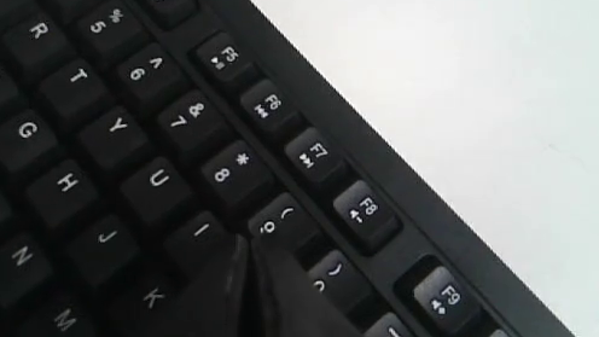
shift to point the gripper at the keyboard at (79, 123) (cm): left by 4.5, up by 2.1
end effector to the keyboard axial (cm): 5.5
